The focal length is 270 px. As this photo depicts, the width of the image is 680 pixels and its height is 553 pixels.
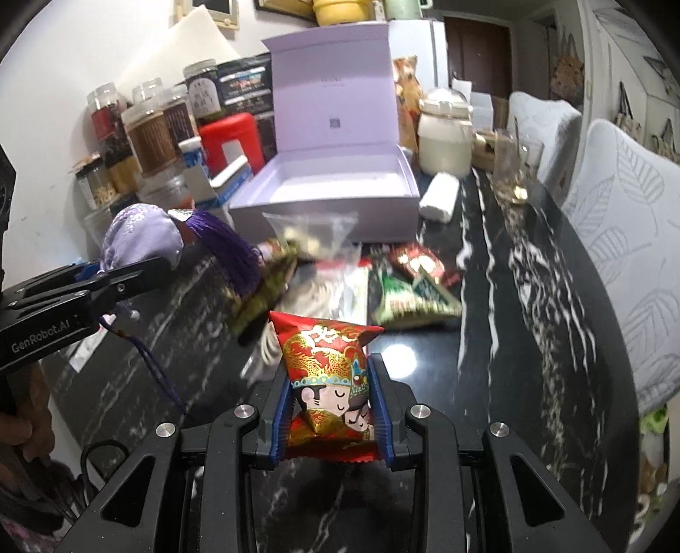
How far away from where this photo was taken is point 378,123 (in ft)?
1.353

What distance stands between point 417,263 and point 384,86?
0.350 metres

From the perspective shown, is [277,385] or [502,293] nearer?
[277,385]

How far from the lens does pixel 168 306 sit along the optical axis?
0.262 meters

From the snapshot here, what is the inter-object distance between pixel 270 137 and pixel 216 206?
0.246 metres

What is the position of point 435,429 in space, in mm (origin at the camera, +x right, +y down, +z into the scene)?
(28, 43, 64)

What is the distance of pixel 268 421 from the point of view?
0.223 feet

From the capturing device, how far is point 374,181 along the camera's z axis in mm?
431

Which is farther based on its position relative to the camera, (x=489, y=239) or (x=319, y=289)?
(x=489, y=239)

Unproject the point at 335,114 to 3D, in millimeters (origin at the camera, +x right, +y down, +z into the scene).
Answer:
(-6, -288, 414)

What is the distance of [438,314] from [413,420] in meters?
0.146

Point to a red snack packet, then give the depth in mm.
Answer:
[327,375], 90 mm

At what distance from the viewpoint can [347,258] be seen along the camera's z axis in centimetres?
27.3

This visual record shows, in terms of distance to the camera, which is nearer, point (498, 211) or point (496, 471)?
point (496, 471)

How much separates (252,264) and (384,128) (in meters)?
0.370

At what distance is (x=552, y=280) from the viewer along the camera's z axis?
0.760ft

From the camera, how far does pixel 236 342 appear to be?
0.219 m

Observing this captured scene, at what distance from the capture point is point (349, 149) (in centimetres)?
43.9
